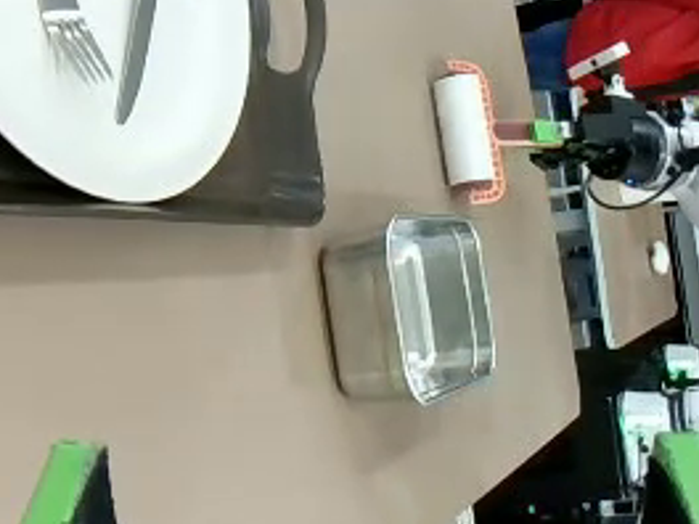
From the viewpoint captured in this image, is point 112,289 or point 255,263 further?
point 255,263

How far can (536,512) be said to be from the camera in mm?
2205

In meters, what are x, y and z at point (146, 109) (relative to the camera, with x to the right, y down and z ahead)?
(-0.100, -0.074, 0.460)

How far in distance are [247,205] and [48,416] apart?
0.19m

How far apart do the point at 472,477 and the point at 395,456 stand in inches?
6.43

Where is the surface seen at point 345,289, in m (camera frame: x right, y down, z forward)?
(-0.003, 0.018, 0.619)

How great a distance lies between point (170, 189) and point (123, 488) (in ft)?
0.47

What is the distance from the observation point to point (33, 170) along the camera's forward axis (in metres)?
0.40

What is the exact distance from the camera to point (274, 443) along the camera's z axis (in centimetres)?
55.2

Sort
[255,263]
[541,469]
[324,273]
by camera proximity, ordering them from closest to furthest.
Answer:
[255,263], [324,273], [541,469]

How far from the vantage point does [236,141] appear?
21.72 inches

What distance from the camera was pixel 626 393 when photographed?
2.12 meters

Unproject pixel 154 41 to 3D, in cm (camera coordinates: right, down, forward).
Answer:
(-9.9, -11.2, 47.4)

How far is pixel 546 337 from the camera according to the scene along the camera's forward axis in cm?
111.4

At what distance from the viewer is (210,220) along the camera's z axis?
49.5cm

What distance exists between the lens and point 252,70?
0.58 metres

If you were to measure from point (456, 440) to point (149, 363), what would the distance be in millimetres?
407

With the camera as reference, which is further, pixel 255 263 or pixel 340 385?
pixel 340 385

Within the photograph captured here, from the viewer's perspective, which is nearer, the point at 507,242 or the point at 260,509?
the point at 260,509

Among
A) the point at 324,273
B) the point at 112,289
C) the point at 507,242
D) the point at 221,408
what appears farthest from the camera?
the point at 507,242

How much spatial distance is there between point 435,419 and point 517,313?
0.28 meters

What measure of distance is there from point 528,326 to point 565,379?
15.9 centimetres

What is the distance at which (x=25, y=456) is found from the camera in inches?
14.93
